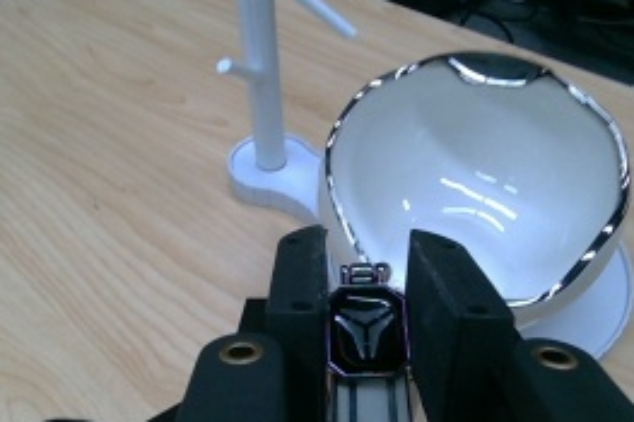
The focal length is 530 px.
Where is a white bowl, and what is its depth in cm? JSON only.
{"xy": [476, 153], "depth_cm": 29.1}
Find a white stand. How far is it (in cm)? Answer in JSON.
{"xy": [271, 153], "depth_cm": 33.5}
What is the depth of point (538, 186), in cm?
27.4
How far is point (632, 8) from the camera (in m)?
1.690
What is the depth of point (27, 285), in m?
0.306
